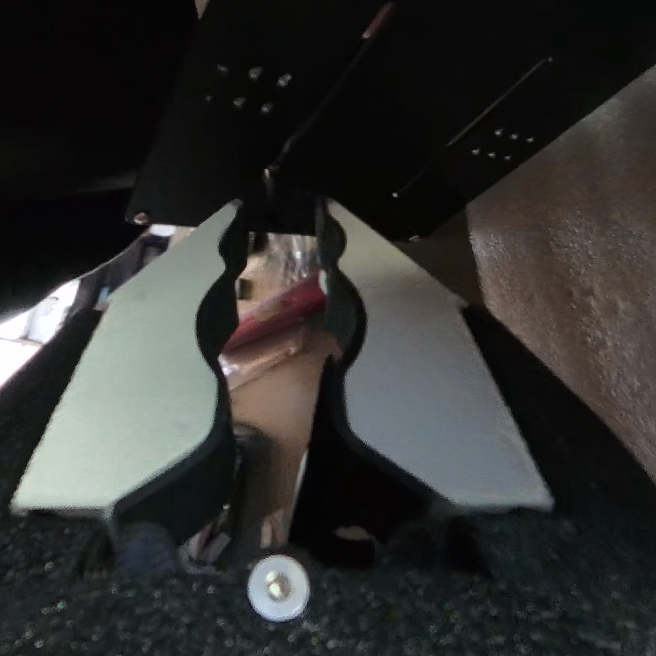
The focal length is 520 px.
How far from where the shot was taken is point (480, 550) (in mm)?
64

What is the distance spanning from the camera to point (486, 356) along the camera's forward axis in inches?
3.45

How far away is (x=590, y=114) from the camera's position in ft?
0.562

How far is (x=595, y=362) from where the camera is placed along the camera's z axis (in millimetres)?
160

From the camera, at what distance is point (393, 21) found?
10.9 cm

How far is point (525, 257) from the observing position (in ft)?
0.605

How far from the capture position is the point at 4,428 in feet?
0.234
